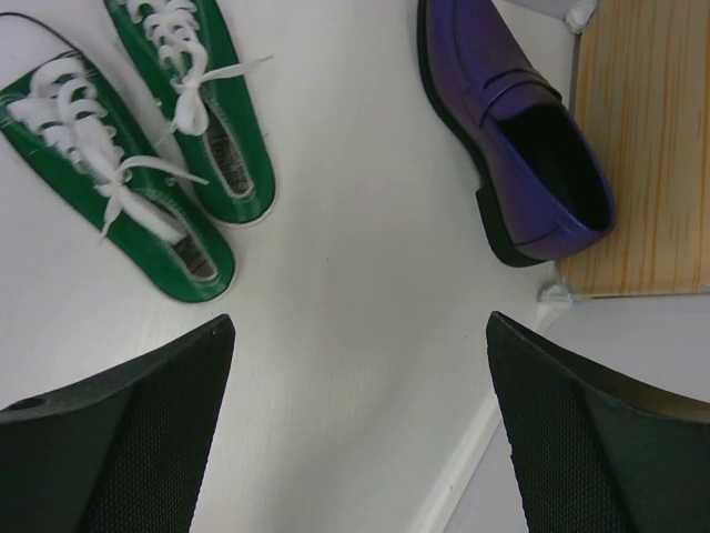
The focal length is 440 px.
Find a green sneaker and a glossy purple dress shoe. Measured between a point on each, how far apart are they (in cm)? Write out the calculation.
Green sneaker: at (64, 119), depth ≈ 28.9 cm
Glossy purple dress shoe: at (546, 202), depth ≈ 34.1 cm
Gap in the image plane ≈ 34.9 cm
Depth gap = 34.1 - 28.9 = 5.2 cm
Distance = √(gap in the image plane² + depth gap²) = √(34.9² + 5.2²) = 35.3 cm
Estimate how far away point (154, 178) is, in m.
0.30
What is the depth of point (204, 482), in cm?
34.5
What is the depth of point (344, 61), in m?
0.41
